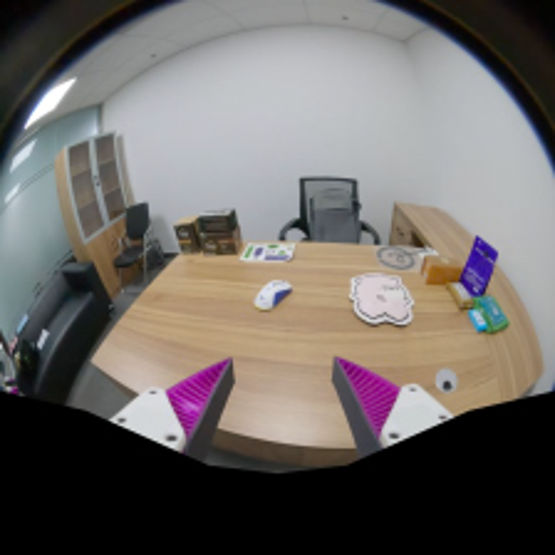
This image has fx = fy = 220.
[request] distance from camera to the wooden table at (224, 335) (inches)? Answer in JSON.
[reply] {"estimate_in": 13.1}
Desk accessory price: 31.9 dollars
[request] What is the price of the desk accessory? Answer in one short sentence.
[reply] The desk accessory costs 31.9 dollars.
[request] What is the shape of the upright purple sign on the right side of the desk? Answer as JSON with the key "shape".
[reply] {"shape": "rectangular"}
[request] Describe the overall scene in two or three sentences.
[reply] This is a fisheye view of an office with plain white walls and a large wooden desk holding various small items. There are dark chairs, a dark sofa and a tall cabinet around the room. Two gripper fingers with magenta ribbed inner faces reach in from the bottom.
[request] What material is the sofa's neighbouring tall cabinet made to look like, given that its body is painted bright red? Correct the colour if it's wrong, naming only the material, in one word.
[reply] Wood
